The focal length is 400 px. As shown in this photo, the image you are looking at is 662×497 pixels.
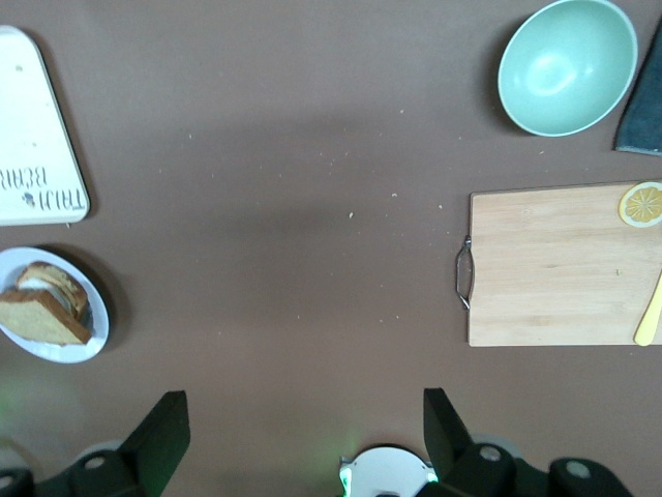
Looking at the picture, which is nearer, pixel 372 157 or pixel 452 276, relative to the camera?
pixel 372 157

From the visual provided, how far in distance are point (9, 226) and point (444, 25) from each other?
2.360 ft

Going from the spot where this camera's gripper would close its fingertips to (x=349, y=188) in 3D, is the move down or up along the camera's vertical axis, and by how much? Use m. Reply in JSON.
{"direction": "up", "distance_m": 0.143}

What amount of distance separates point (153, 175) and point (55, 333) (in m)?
0.307

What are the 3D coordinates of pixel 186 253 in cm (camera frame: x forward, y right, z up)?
(62.3, -22.9, -0.5)

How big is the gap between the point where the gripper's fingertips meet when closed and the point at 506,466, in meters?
0.085

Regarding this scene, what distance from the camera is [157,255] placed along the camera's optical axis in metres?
0.632

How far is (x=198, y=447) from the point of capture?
79.6cm

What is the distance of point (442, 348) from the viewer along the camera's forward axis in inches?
24.66

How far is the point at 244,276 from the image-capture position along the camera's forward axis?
62.6 centimetres

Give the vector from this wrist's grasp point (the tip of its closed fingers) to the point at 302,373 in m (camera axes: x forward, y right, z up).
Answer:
(0.521, -0.042, -0.151)

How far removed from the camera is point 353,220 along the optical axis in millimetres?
565

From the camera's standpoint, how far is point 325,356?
2.178ft

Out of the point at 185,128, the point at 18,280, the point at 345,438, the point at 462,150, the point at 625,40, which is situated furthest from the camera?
the point at 345,438

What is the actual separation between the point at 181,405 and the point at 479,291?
1.646ft

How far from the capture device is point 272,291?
62.9 centimetres

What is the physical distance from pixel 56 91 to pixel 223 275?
1.133ft

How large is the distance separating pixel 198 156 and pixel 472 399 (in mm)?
570

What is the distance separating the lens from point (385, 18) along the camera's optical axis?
46.3 cm

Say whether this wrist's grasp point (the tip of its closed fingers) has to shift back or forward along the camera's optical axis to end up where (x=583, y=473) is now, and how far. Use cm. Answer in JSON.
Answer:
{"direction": "back", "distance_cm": 7.1}

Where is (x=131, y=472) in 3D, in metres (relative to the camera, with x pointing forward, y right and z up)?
(0.108, -0.055, -0.061)

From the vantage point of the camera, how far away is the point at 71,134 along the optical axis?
57.2 cm

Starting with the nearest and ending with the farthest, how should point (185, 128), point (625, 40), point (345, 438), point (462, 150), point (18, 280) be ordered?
point (625, 40)
point (462, 150)
point (185, 128)
point (18, 280)
point (345, 438)

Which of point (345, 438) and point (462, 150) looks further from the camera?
point (345, 438)

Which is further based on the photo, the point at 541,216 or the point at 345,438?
the point at 345,438

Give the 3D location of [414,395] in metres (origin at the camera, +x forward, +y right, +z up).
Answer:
(0.669, 0.136, -0.243)

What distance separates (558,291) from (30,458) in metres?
1.118
